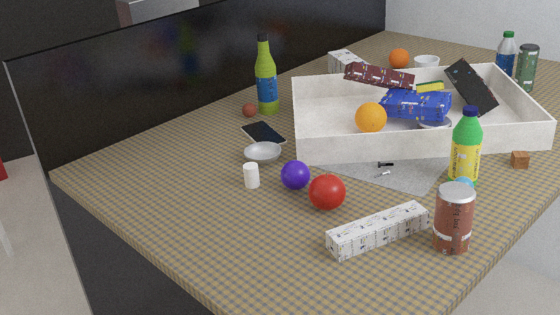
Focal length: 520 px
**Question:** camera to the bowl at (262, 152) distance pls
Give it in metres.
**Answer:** It's roughly 1.31 m from the lens.

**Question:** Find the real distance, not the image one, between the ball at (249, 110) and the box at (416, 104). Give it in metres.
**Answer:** Estimated: 0.46 m.

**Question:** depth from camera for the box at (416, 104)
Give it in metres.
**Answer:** Roughly 1.32 m.

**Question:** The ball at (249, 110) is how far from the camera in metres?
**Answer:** It's roughly 1.48 m from the lens.

